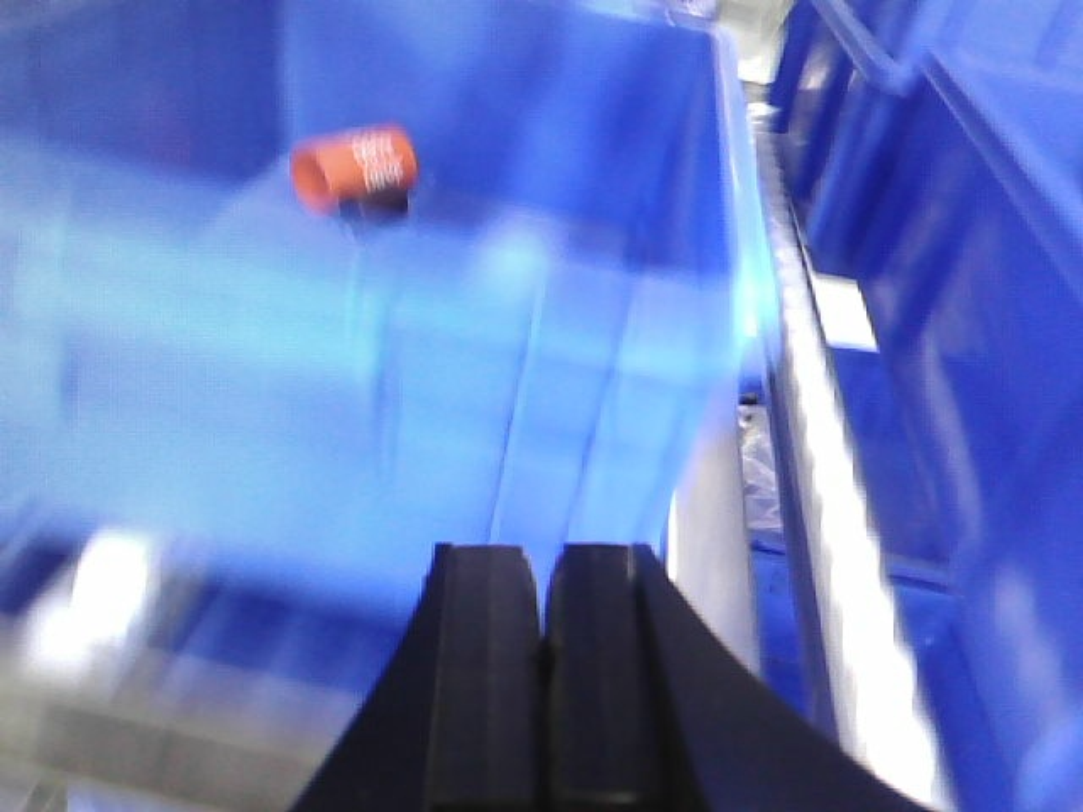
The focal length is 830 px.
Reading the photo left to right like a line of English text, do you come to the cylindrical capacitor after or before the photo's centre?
before
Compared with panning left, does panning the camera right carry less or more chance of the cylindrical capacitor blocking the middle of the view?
less
